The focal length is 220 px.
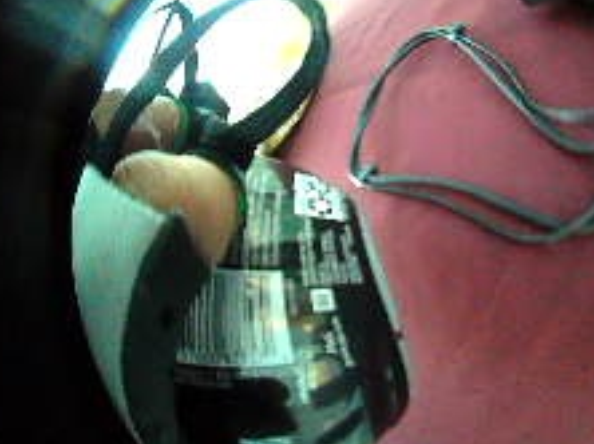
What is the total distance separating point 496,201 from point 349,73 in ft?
0.601

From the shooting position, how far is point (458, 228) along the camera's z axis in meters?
0.080

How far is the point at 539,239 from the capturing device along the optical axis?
1.74 inches

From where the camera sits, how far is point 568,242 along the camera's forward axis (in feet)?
0.113

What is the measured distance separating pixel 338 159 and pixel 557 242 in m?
0.154

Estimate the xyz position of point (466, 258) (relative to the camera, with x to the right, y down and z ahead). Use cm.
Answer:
(7.3, 1.8, 7.5)

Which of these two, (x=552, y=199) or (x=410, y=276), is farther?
(x=410, y=276)

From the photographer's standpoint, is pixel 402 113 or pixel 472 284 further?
pixel 402 113

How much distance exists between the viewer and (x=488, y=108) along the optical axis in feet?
0.221

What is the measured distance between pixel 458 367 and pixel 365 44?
27.4 centimetres

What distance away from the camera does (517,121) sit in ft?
0.178

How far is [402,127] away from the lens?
0.114 m

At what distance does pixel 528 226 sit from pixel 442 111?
0.078 meters

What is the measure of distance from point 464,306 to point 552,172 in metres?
0.075

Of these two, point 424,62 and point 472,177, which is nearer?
point 472,177

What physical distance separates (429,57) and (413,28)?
0.055m

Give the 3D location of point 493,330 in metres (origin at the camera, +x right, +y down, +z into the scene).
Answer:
(0.078, 0.052, 0.060)

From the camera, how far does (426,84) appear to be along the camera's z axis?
101mm

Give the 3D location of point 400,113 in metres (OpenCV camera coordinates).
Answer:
(0.058, -0.070, 0.117)

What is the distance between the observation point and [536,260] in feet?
0.153

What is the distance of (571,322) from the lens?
1.12 inches
